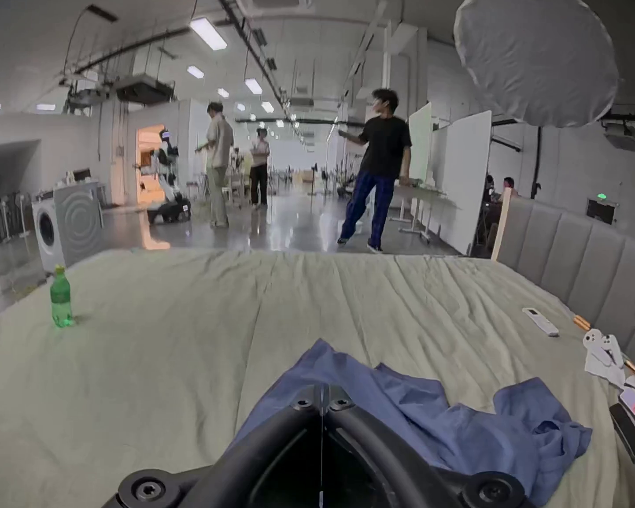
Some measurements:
Operator: Is the spot at pixel (x=497, y=204) farther from the camera than the spot at pixel (x=462, y=103), or is it the other way around?
Robot: It would be the spot at pixel (x=462, y=103).
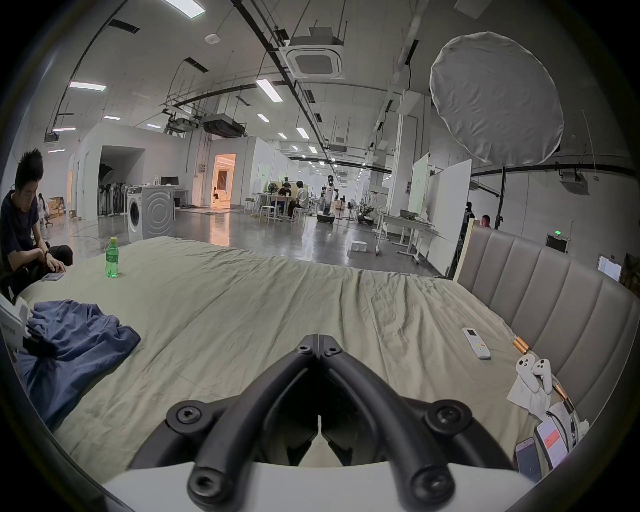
Operator: Is the spot at pixel (x=164, y=339) farther from the camera than the spot at pixel (x=180, y=265), or is it the other way around?
Robot: It would be the spot at pixel (x=180, y=265).
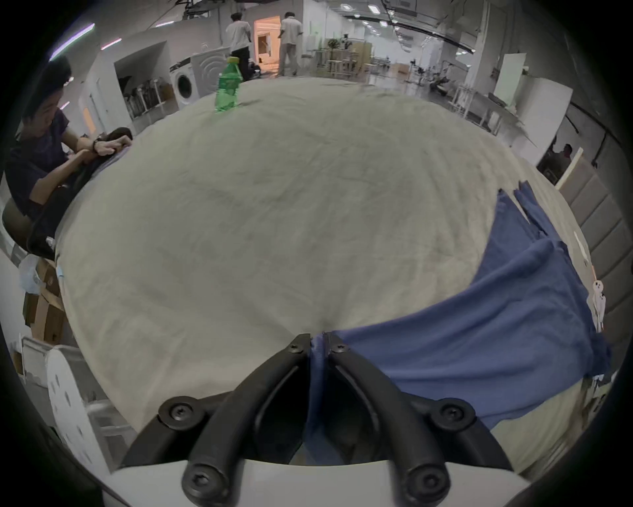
Operator: Is the spot at pixel (x=395, y=151) farther from the camera than the spot at pixel (x=447, y=124), or is it the other way around?
Robot: It would be the spot at pixel (x=447, y=124).
